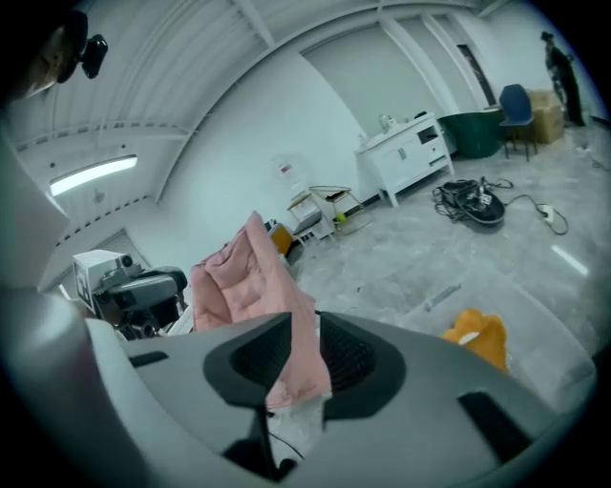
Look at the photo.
The spot at (267, 111) is how far from the camera?
Answer: Approximately 156 cm.
What distance separates the spot at (309, 208) from the spot at (244, 209)?
Answer: Approximately 119 cm.
Let me know the depth of the spot at (228, 172).
Answer: Estimated at 205 cm.
So how far away from us is the spot at (270, 221) in this picture?
Answer: Roughly 237 cm from the viewpoint.
